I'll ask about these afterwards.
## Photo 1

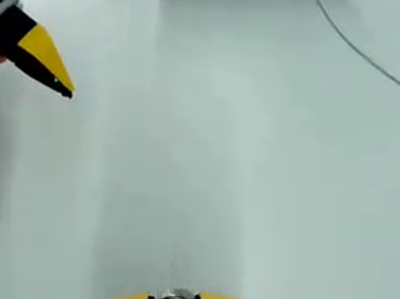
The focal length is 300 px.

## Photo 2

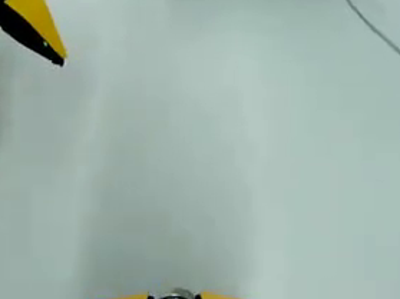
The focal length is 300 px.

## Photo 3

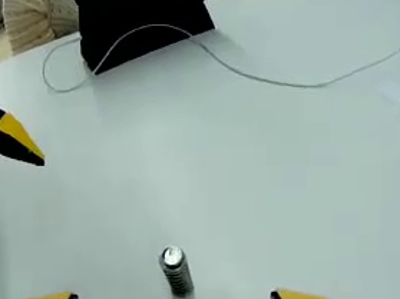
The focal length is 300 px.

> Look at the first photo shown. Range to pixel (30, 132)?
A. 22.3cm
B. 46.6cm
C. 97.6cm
A
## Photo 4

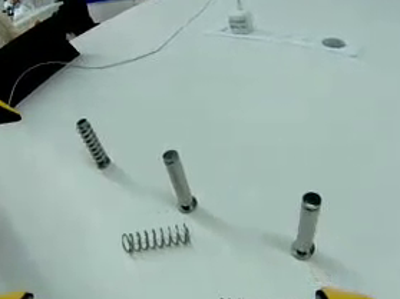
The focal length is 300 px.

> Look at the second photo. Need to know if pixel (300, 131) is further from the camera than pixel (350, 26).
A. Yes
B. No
B
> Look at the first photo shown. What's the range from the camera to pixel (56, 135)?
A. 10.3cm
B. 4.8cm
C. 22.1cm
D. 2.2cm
C
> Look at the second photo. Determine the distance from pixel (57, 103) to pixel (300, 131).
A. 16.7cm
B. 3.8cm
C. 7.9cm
A
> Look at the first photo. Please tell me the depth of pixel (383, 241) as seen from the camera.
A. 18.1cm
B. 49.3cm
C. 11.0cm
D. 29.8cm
A
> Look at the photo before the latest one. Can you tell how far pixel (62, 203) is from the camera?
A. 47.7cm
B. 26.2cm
B
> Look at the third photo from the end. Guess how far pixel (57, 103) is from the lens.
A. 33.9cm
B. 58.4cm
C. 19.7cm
C
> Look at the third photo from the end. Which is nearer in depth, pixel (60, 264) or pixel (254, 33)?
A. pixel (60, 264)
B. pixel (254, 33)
A
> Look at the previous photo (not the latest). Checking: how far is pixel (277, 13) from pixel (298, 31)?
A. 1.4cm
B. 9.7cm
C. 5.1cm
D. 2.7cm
B
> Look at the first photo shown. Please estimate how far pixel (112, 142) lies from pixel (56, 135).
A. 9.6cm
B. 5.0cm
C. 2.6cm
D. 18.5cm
B
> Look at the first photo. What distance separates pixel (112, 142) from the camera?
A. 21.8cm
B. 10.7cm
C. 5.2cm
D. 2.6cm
A
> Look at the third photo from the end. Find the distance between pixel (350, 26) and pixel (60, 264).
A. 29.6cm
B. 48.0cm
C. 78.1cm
A
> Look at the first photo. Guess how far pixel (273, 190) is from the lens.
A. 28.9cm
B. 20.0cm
B
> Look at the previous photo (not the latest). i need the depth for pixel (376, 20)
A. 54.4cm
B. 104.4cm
A
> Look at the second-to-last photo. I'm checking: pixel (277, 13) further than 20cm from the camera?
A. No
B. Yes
B
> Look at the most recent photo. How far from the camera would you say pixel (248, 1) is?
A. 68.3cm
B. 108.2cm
A
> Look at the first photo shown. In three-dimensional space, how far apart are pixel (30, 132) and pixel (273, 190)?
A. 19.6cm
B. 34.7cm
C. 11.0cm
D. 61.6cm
A
